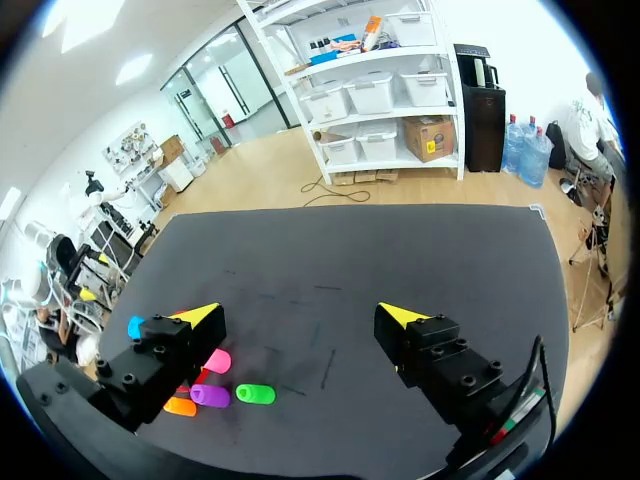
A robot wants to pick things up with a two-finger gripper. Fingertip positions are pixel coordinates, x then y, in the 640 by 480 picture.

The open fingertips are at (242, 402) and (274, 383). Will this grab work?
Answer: Yes

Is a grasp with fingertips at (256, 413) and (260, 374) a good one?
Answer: Yes

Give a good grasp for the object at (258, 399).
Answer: [[258, 378], [258, 410]]

